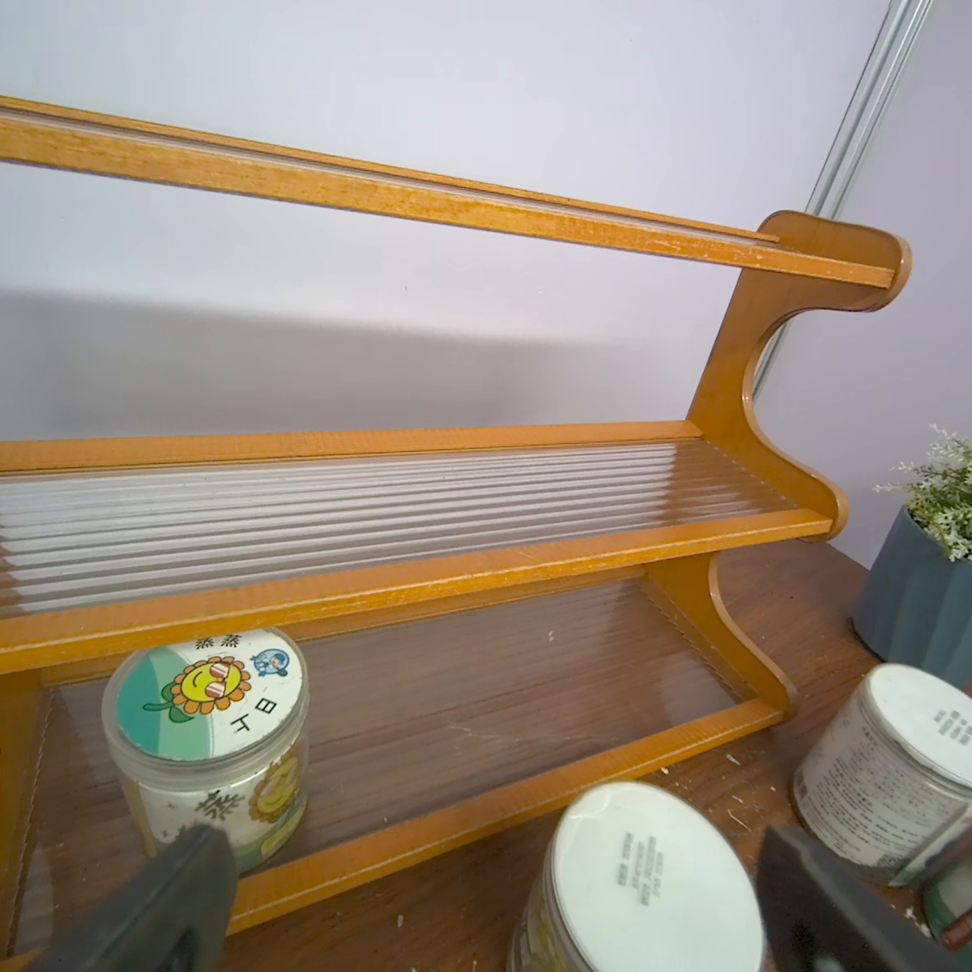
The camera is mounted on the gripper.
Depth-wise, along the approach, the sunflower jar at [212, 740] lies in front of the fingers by 10.2 cm.
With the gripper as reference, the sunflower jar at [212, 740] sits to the left.
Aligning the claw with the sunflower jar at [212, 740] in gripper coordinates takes 11.3 cm to the left and 8.7 cm down.
